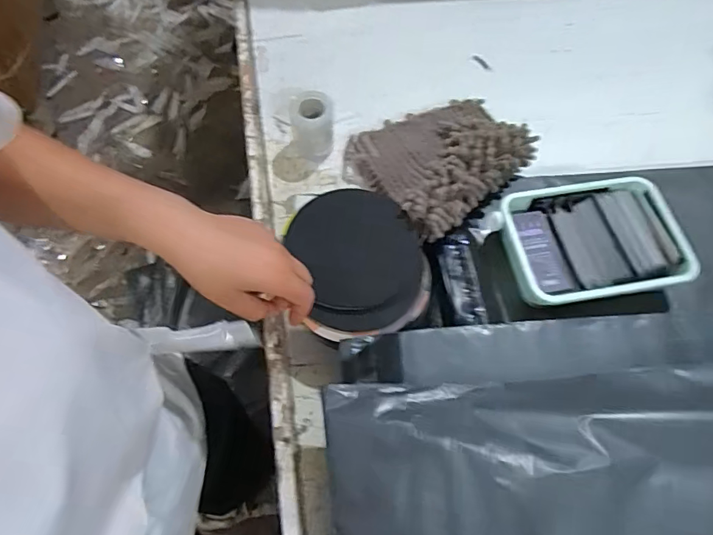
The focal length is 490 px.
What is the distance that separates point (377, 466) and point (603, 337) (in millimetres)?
238

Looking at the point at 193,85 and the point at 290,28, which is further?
the point at 193,85

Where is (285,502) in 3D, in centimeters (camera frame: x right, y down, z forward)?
(-6.4, 21.1, 43.9)

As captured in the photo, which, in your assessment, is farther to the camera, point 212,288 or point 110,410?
point 212,288

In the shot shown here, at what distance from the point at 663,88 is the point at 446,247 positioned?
0.421 meters

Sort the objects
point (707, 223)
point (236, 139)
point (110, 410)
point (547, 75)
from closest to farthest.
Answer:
1. point (110, 410)
2. point (707, 223)
3. point (547, 75)
4. point (236, 139)

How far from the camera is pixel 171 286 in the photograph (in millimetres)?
1106

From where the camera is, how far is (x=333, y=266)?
0.458 metres

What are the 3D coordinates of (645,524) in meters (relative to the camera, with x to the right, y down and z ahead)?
(0.198, 0.176, 0.334)

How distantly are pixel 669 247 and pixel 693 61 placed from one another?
1.245 feet

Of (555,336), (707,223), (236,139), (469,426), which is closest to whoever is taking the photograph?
(469,426)

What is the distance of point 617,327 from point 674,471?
0.135 meters

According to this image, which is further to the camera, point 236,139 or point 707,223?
point 236,139

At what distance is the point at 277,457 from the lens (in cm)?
45.1

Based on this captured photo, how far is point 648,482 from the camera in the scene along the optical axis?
0.348 meters

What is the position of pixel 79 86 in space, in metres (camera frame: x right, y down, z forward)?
(-0.949, -0.618, 1.672)

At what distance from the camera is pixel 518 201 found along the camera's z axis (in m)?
0.512

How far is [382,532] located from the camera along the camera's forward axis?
1.143ft

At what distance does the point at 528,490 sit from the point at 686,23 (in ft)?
2.450

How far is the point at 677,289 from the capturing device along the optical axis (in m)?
0.483

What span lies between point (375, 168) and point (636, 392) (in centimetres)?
35.0

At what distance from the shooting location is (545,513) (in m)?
0.339

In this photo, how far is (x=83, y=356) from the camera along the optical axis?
0.267m
